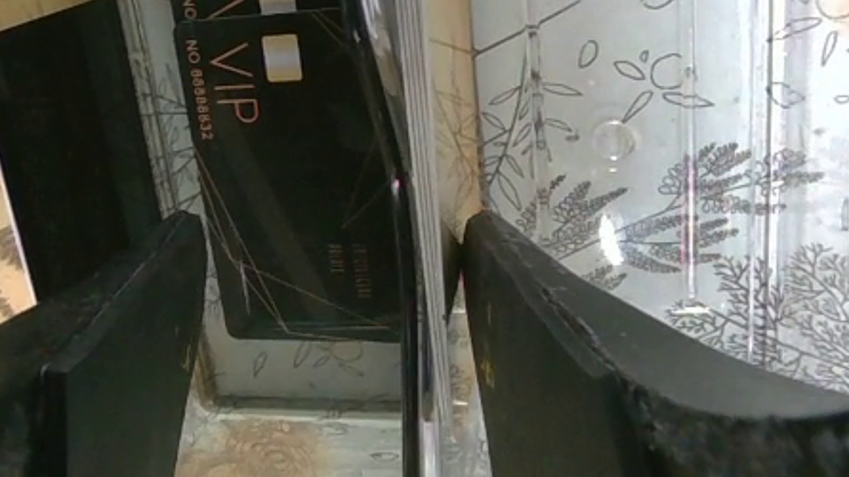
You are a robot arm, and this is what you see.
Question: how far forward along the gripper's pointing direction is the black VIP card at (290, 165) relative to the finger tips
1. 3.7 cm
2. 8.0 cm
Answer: 1.

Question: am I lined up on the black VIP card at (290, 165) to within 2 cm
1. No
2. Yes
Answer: 1.

